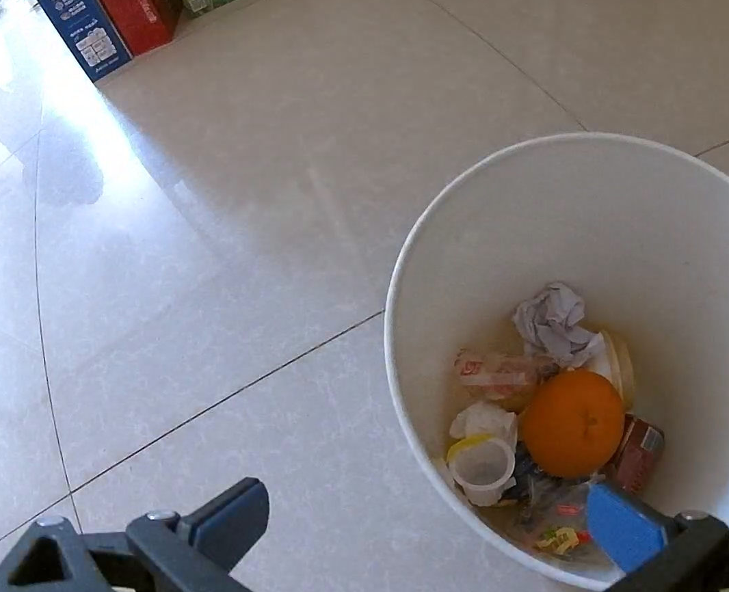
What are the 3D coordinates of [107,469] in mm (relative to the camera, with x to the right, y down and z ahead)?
(-343, 212, 575)

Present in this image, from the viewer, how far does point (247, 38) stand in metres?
0.850

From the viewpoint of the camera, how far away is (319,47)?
0.809m

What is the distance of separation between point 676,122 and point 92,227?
0.937 m

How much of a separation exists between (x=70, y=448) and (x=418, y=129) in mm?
661

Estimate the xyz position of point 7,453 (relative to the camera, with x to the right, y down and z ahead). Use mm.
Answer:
(-547, 209, 599)

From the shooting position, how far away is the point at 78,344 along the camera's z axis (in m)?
0.645

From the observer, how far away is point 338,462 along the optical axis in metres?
0.505

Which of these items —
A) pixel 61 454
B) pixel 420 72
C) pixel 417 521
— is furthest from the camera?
pixel 420 72

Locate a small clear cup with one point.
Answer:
[482,465]

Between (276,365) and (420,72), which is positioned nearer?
(276,365)

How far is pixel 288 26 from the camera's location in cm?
84.8

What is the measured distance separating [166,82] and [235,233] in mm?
399

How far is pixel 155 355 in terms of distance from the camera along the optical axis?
0.623 meters

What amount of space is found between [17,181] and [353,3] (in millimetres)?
713

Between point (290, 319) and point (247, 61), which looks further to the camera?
point (247, 61)

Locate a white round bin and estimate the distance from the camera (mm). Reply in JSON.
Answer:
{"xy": [695, 225], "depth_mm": 262}

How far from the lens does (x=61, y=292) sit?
0.682 metres

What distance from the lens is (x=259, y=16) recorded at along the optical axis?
2.877ft
